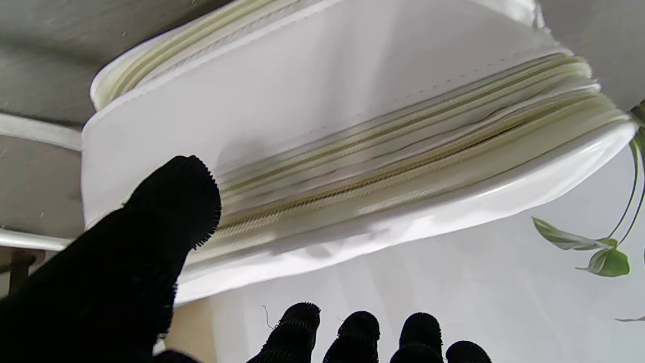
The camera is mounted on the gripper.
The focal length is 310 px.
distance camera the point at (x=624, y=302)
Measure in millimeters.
Its depth is about 385 mm.

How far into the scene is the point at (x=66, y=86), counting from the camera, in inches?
Somewhere near 7 in.

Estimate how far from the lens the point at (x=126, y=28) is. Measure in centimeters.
It's about 15 cm away.

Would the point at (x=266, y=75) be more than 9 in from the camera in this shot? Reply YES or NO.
NO

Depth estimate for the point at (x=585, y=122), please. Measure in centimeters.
Roughly 10 cm from the viewpoint.

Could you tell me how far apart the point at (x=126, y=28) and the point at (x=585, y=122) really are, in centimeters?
Best guess: 19 cm.

